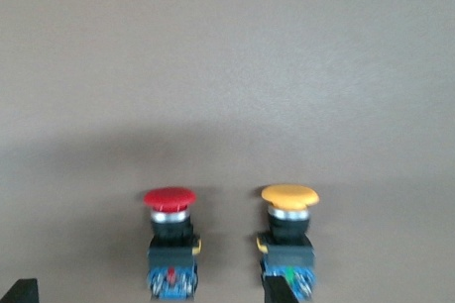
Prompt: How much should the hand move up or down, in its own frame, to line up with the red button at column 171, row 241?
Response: Down by 1 inch.

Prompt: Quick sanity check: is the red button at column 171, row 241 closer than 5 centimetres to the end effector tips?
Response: No.

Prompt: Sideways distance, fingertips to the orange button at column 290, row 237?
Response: Right by 4 inches.

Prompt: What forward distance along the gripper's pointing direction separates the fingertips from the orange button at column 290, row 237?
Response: 4 inches.

